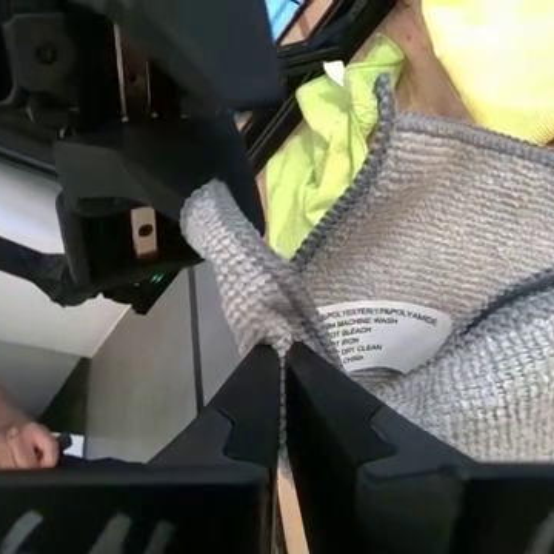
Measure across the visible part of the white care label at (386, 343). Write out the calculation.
Actual size ≈ 2.3 cm
Edge pixels: (386, 300), (386, 374)
Size in pixels = 374 − 300 = 74 px
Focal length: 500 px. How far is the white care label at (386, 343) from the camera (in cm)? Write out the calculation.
Depth = focal length × actual size ÷ size in pixels = 500 × 2.3 ÷ 74 = 15.5 cm
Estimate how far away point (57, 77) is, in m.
0.144
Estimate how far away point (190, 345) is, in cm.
253.9
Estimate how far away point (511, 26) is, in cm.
30.7
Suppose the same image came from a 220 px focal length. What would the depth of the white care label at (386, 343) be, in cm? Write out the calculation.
Depth = focal length × actual size ÷ size in pixels = 220 × 2.3 ÷ 74 = 6.8 cm
